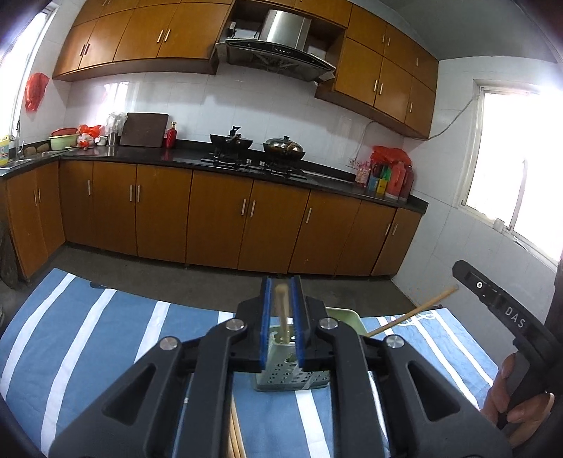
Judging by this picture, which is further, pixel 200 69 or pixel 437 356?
pixel 200 69

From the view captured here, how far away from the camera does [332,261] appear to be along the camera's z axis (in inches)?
66.12

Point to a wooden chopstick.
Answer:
(283, 310)

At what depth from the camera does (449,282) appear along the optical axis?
4.396 ft

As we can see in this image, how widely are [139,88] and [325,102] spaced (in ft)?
5.526

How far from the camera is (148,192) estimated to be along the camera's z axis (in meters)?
1.165

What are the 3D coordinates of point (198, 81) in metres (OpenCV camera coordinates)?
(-0.686, -1.231, 1.397)

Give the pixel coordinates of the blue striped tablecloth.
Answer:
(88, 338)

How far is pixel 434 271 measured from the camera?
1503mm

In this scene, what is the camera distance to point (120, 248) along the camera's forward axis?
1259 millimetres

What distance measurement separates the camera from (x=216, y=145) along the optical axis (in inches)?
54.57

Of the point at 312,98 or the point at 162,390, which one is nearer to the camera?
the point at 162,390

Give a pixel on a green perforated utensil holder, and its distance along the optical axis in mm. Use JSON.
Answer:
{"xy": [291, 373], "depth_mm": 253}

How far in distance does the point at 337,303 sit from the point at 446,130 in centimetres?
183.2

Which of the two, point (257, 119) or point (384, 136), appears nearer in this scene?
point (257, 119)

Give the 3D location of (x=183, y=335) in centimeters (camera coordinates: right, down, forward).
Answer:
(-17.5, 18.8, 32.6)

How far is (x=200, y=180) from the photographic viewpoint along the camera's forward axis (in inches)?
47.92

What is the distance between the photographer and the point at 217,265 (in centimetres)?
149.0

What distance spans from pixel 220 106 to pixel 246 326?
6.113 feet

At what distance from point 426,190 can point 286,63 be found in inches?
64.12
